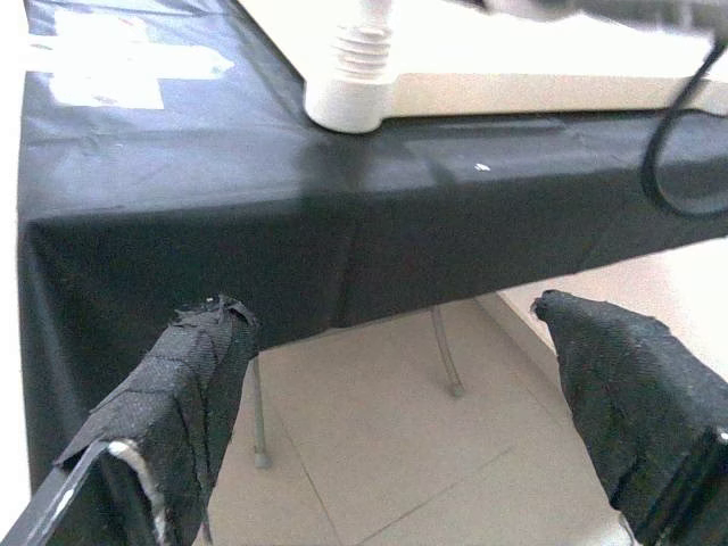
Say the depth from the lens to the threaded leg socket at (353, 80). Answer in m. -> Somewhere near 0.269m.
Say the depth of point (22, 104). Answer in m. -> Somewhere near 0.241m.
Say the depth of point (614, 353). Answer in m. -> Somewhere near 0.079m.
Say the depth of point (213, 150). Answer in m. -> Somewhere near 0.247m.
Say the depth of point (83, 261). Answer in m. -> Somewhere near 0.199m.
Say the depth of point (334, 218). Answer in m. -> Somewhere near 0.246m.
